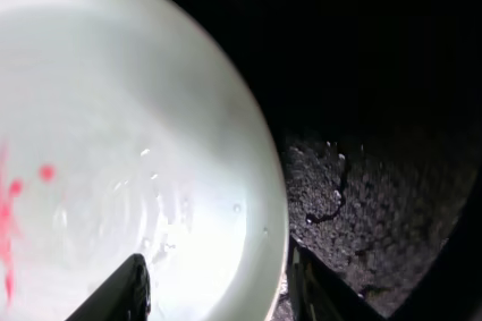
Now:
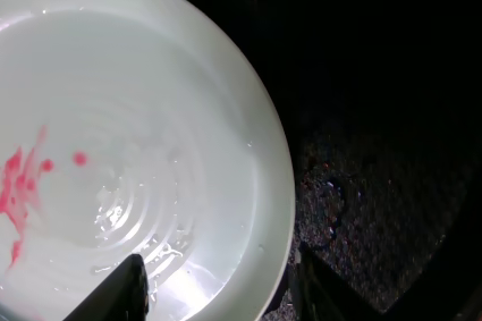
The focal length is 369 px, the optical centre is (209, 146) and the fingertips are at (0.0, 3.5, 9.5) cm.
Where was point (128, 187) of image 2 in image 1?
[104, 193]
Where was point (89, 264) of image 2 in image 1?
[85, 282]
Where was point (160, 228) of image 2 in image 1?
[148, 229]
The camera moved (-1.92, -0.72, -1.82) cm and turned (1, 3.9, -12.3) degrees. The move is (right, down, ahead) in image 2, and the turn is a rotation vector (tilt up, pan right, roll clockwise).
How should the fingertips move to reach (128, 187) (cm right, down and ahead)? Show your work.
In image 1: (104, 193)
Lens distortion: small
With the camera's turn undone = (104, 193) rotated by (-1, -3.9, 12.3) degrees = (68, 174)
Disparity in x = 68 - 128 = -60 px
Pixels from centre = 68 - 209 = -141 px
Depth = (focal length * move right - pixels from centre * move ahead) / disparity = (369 * (-1.92) - (-141) * (-1.82)) / (-60) = (-708.48 - 256.62) / (-60) = -965.1 / (-60) = 16.1 cm
Right of the camera = (x - centre x) * depth / focal length = (128 - 209) * 16.1 / 369 = -3.5 cm
Down from the camera = (y - centre y) * depth / focal length = (187 - 146) * 16.1 / 369 = 1.8 cm
From the fingertips = (right, down, depth) - fingertips = (-3.5, 1.8, 16.1) - (0.0, 3.5, 9.5) = (-3.5, -1.7, 6.6) cm
Between the fingers? no
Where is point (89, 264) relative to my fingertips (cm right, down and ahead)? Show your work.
In image 1: (85, 282)
Lens distortion: small
With the camera's turn undone = (85, 282) rotated by (-1, -3.9, 12.3) degrees = (28, 260)
Disparity in x = 28 - 89 = -61 px
Pixels from centre = 28 - 209 = -181 px
Depth = (focal length * move right - pixels from centre * move ahead) / disparity = (369 * (-1.92) - (-181) * (-1.82)) / (-61) = (-708.48 - 329.42) / (-61) = -1037.9 / (-61) = 17.0 cm
Right of the camera = (x - centre x) * depth / focal length = (89 - 209) * 17.0 / 369 = -5.5 cm
Down from the camera = (y - centre y) * depth / focal length = (264 - 146) * 17.0 / 369 = 5.4 cm
From the fingertips = (right, down, depth) - fingertips = (-5.5, 5.4, 17.0) - (0.0, 3.5, 9.5) = (-5.5, 1.9, 7.5) cm
Between the fingers? no
